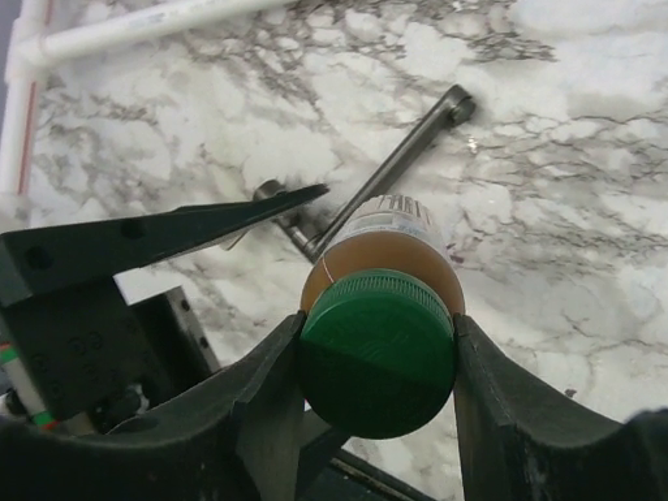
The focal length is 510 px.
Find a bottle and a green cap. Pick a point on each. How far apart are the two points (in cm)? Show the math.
Bottle: pixel (382, 299), depth ≈ 12.5 cm
Green cap: pixel (376, 358), depth ≈ 12.7 cm
Difference across the image ≈ 1.5 cm
Depth difference = 12.7 − 12.5 = 0.2 cm
Straight-line distance = √(difference across the image² + depth difference²) = √(1.5² + 0.2²) = 1.5 cm
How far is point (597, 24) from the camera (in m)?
0.372
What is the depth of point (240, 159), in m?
0.493
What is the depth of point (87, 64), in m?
0.554
